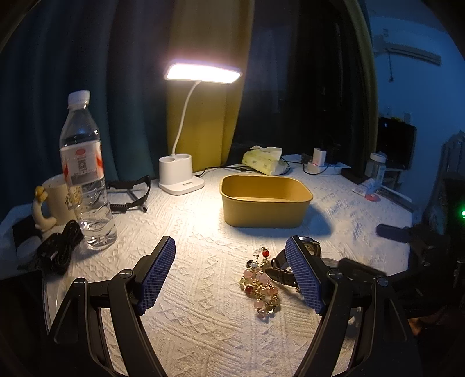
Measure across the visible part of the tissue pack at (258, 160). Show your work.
Real span: about 13.4 cm
Endpoints: (242, 159), (283, 162)
Apparent span = sqrt((283 - 242)^2 + (162 - 159)^2) = 41 px
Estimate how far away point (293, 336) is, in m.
0.123
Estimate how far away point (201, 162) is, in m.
0.550
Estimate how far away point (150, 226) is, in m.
0.281
